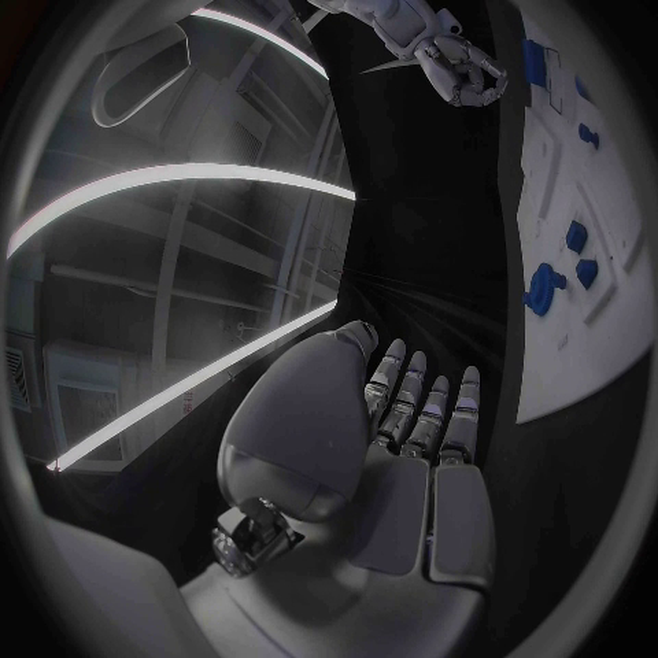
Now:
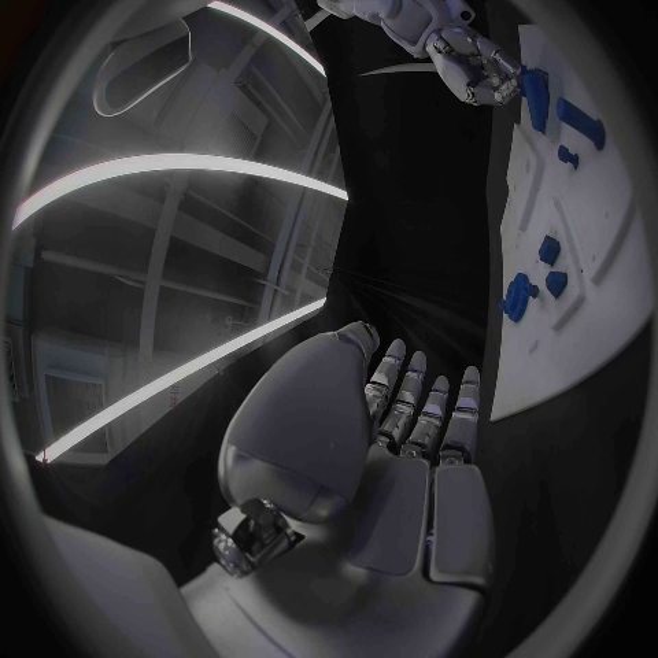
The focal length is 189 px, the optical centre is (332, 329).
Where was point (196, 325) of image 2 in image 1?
[208, 332]
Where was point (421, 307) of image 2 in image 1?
[434, 305]
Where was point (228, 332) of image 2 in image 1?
[240, 338]
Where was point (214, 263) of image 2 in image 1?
[224, 271]
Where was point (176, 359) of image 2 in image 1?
[189, 367]
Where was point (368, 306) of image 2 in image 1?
[380, 306]
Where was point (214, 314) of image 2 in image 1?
[226, 321]
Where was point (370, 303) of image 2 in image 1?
[383, 303]
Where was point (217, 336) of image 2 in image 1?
[229, 342]
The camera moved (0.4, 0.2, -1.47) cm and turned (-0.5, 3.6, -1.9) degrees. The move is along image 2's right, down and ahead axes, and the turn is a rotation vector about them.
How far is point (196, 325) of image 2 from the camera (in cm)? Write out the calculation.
In image 1: (208, 332)
Lens distortion: too large to triangulate
Depth by eye ≈ 196.0 cm
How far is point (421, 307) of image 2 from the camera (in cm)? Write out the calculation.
In image 1: (434, 305)
Lens distortion: too large to triangulate
Depth by eye ≈ 107.0 cm
